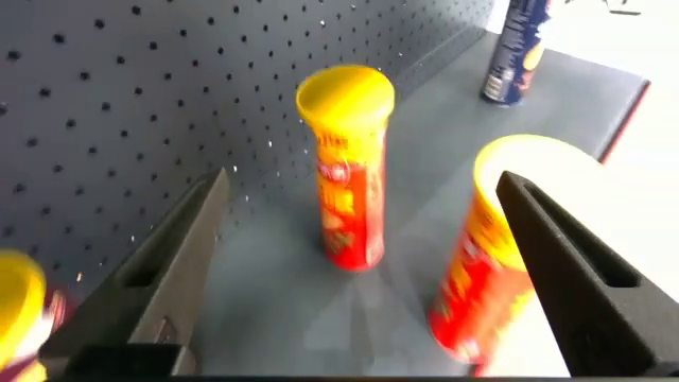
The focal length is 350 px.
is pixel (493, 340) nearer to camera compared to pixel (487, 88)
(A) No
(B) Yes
(B) Yes
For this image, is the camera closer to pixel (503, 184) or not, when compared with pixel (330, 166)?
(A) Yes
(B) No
(A) Yes
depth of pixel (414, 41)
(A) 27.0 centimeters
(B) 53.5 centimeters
(B) 53.5 centimeters
